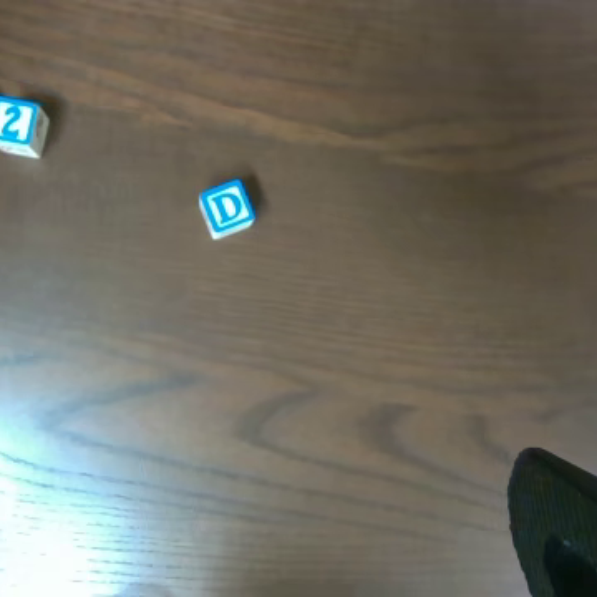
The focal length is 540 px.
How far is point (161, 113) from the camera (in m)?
0.393
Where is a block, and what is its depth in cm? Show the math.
Position in the image: (19, 123)
Endpoints: (12, 154), (23, 100)
Apparent size = √((23 - 12)² + (154 - 100)²) = 55 px
True size ≈ 3.6 cm
Depth = focal length × true size / apparent size = 540 × 3.6 / 55 = 35.3 cm
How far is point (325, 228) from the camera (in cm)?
40.0
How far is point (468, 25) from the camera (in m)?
0.417
